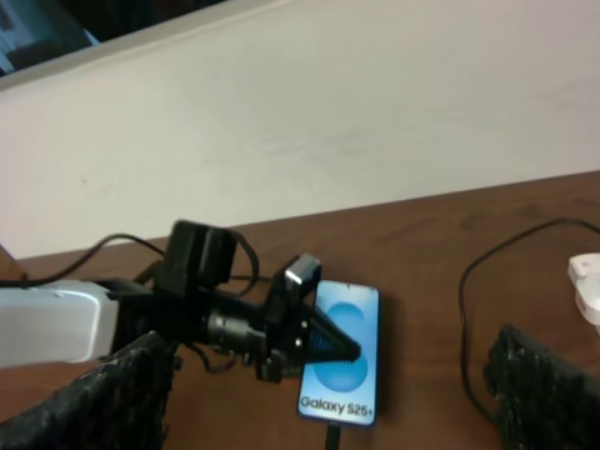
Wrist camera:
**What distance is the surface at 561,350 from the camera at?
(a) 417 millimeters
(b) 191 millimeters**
a

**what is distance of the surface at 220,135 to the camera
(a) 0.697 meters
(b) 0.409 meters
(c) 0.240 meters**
a

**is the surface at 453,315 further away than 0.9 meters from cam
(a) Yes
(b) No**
b

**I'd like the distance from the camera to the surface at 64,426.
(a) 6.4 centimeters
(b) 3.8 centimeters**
a

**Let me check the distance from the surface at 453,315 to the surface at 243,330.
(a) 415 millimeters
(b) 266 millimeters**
b

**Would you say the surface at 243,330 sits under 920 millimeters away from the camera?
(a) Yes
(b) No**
a

